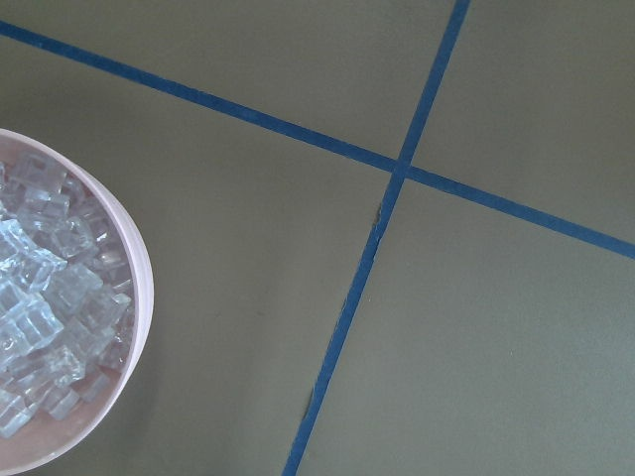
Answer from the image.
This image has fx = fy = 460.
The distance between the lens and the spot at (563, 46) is 34 cm.
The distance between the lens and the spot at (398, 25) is 34 cm.
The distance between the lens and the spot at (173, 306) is 35 cm.
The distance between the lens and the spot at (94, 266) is 30 cm.
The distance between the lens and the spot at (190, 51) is 34 cm.
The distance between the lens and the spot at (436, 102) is 34 cm.
